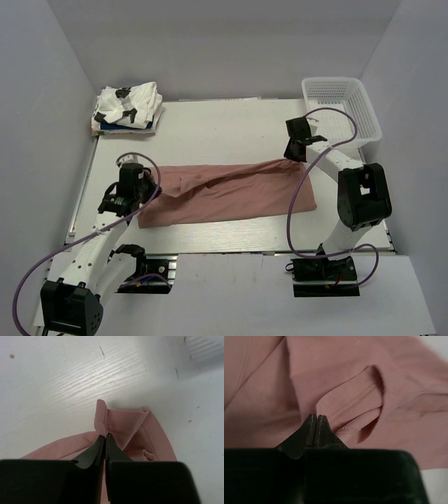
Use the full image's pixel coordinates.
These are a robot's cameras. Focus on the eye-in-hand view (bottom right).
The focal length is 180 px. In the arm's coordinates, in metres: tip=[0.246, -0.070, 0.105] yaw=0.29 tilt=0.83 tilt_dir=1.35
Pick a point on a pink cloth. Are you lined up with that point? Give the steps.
Pink cloth: at (354, 369)
Going straight down, the gripper lands at: (286, 399)
Offset right in the picture ≈ 0.105 m
Offset up in the picture ≈ 0.038 m
Picture right, in the arm's axes = (cos(yaw), sin(yaw)) = (cos(0.29), sin(0.29)) = (0.958, 0.286)
Picture up, in the arm's axes = (-sin(yaw), cos(yaw)) = (-0.286, 0.958)
Move = offset right · picture right + offset up · picture up = 0.105 · (0.958, 0.286) + 0.038 · (-0.286, 0.958) = (0.090, 0.066) m
New position = tip + move = (0.246, -0.070) + (0.090, 0.066) = (0.336, -0.004) m
Length of the move = √(0.090² + 0.066²) = 0.112 m
Lined up (within 0.02 m)? 0.112 ≥ 0.02, so no
